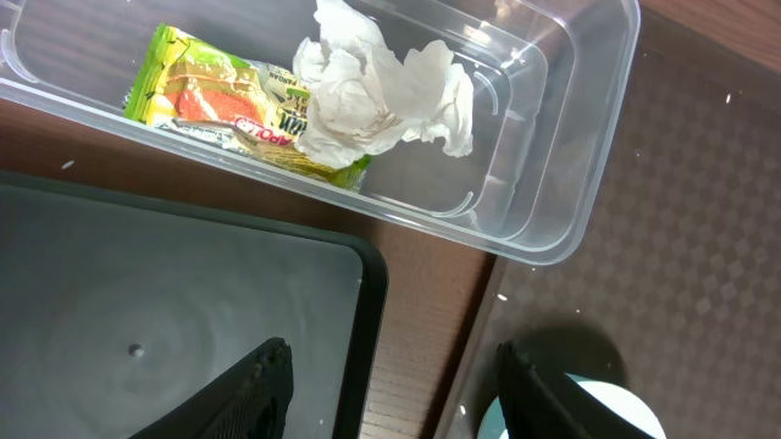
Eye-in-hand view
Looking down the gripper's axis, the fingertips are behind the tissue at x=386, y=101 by 5 in.
